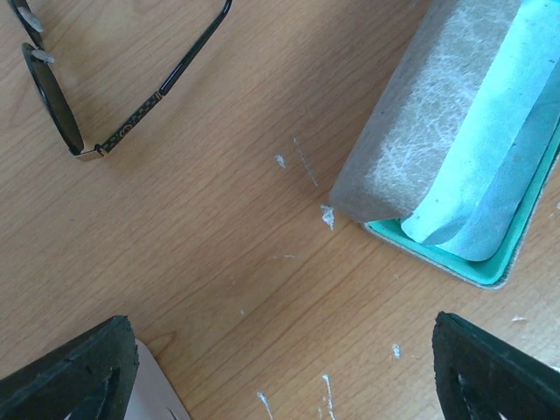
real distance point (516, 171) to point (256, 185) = 12 centimeters
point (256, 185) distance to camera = 18 centimeters
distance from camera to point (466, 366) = 8 centimeters
